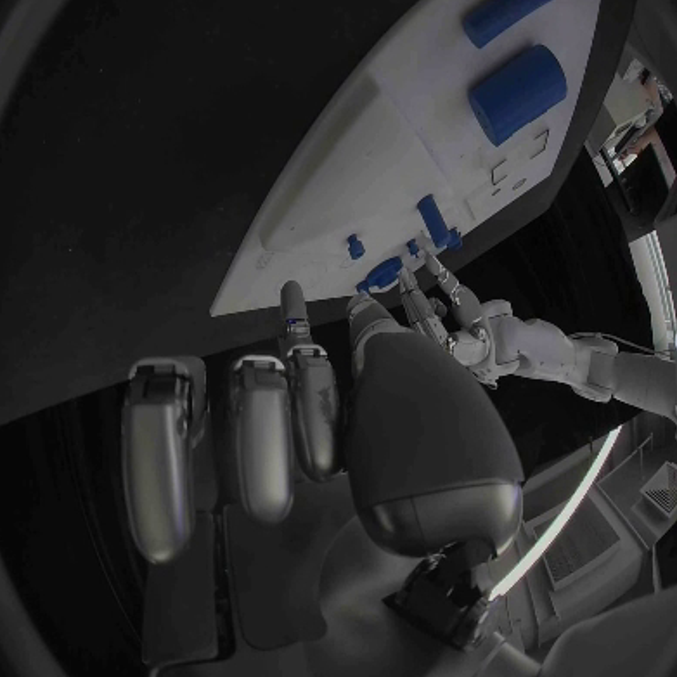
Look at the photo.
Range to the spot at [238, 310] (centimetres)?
24.2 cm
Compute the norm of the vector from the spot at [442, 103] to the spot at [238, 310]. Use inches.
9.4 in
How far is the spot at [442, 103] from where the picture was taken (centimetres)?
10.9 cm
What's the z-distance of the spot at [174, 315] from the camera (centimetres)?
19.2 cm
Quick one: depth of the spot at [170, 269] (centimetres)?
14.2 cm
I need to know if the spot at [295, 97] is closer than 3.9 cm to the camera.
no
